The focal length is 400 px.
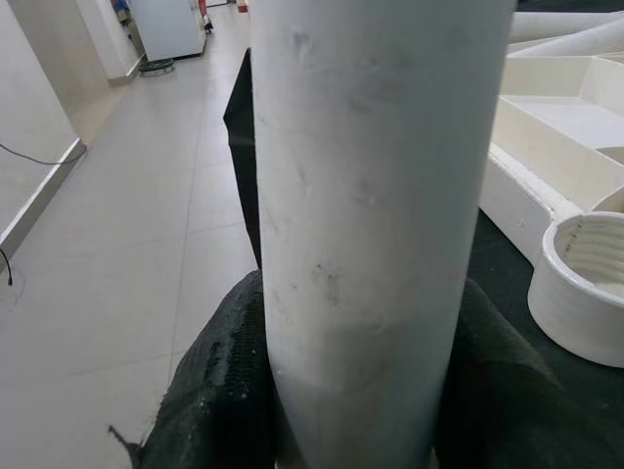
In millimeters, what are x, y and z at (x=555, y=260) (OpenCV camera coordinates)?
(122, 13, 194)

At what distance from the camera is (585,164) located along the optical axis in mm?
274

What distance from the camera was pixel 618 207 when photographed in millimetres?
236

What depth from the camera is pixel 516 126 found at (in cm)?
33.4

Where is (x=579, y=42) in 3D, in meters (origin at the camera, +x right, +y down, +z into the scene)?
(0.276, -0.198, 0.398)

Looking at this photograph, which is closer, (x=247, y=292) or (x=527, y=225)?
(x=247, y=292)

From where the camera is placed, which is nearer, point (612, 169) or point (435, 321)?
point (435, 321)

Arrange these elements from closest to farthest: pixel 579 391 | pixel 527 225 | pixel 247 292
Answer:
pixel 247 292 → pixel 579 391 → pixel 527 225

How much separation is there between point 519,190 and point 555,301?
86 millimetres

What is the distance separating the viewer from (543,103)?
1.214ft

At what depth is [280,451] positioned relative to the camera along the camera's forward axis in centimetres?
6.6

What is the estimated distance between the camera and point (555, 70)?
0.372 metres

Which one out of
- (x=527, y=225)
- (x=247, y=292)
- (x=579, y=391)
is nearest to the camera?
(x=247, y=292)

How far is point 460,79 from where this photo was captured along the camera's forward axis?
52mm

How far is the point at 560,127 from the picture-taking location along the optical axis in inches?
13.03

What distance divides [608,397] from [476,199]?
0.623ft

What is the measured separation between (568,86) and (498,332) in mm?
409

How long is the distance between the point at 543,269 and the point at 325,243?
19.4 centimetres

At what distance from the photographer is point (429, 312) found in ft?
0.180

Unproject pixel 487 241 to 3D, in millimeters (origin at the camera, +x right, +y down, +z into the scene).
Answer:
(128, 6, 284)

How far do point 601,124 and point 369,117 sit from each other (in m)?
0.372

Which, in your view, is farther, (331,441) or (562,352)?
(562,352)

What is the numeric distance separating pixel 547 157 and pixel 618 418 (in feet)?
0.614
